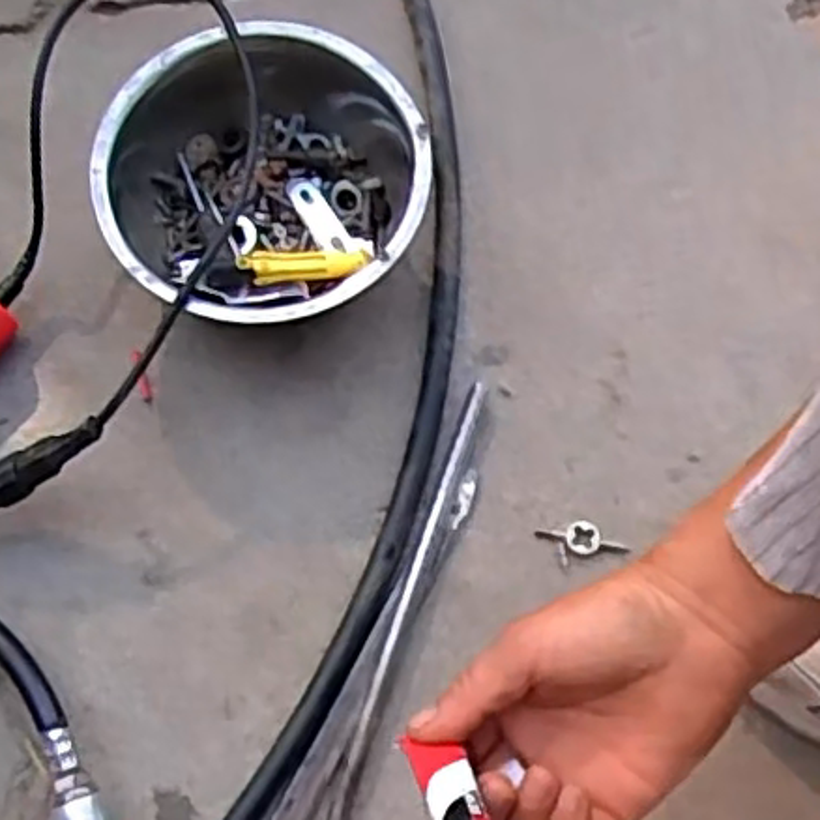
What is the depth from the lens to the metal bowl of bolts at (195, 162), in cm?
62.1
